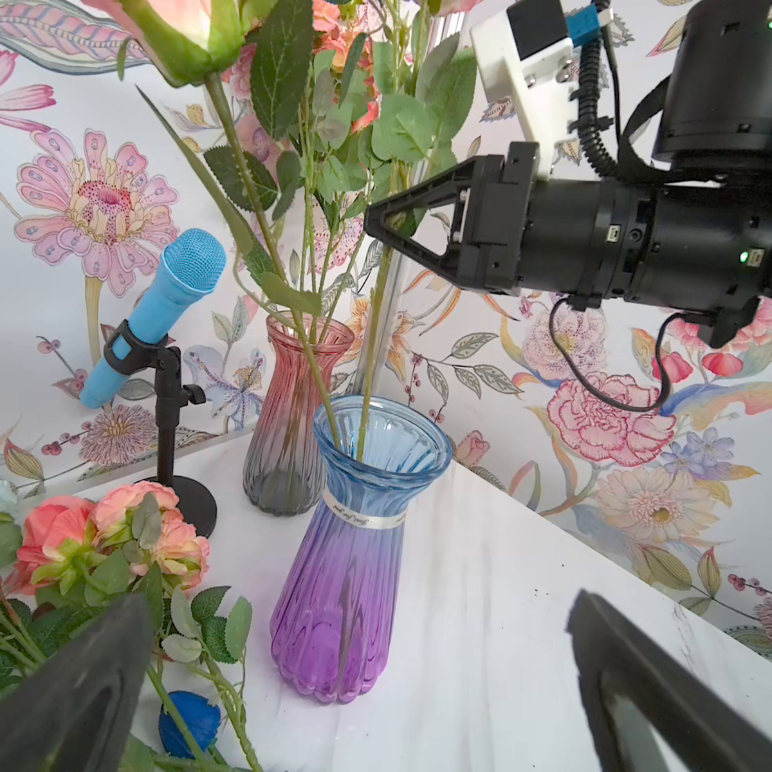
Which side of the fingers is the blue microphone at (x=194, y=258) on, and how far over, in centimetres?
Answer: 13.5 centimetres to the left
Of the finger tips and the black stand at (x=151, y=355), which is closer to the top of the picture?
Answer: The black stand at (x=151, y=355)
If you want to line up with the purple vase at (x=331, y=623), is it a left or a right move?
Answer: Left
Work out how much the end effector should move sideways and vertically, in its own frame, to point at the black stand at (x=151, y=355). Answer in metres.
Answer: 0.197 metres to the left, 0.079 metres down
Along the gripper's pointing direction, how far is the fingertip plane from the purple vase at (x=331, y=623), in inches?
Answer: Around 5.9 inches
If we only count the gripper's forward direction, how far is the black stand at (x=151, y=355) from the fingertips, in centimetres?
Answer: Around 30.8 centimetres
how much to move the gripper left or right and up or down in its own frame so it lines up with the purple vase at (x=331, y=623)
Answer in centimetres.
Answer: 2.3 centimetres to the left, 21.5 centimetres down
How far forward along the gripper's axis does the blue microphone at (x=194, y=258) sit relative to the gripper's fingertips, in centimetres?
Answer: Around 29.1 centimetres
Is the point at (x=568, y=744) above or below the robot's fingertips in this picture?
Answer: Below
